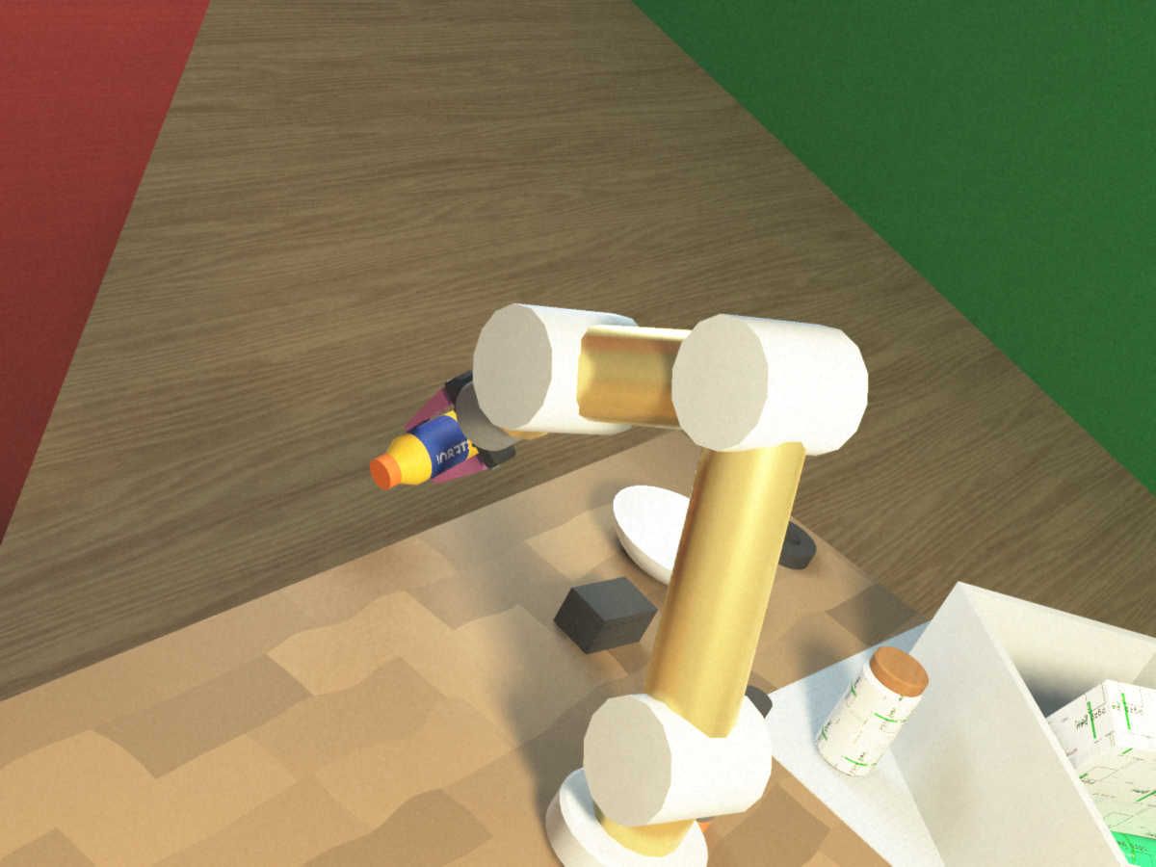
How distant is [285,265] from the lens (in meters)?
3.94

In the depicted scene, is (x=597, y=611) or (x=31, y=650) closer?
(x=597, y=611)

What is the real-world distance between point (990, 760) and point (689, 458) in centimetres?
60.4

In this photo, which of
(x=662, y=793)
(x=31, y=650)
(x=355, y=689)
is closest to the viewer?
(x=662, y=793)

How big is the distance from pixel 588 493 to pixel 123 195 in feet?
2.26

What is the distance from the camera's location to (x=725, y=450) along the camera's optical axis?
1.42m

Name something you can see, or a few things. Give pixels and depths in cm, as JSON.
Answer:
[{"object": "jar", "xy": [872, 711], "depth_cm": 177.2}, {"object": "block", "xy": [605, 615], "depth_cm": 177.6}]

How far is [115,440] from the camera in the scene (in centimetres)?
314.5

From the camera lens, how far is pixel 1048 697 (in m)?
1.96

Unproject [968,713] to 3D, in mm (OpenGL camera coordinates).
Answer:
(363, -260, -1788)

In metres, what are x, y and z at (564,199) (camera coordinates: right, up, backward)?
(-0.036, 0.601, -4.951)

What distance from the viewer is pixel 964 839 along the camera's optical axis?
1.74 metres

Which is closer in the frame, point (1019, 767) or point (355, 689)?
point (355, 689)

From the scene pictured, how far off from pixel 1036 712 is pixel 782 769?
236 millimetres

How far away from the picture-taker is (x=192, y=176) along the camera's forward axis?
13.412 ft

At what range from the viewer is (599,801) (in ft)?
4.93

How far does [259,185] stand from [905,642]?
248.7cm

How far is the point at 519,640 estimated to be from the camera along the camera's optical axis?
175.7 cm
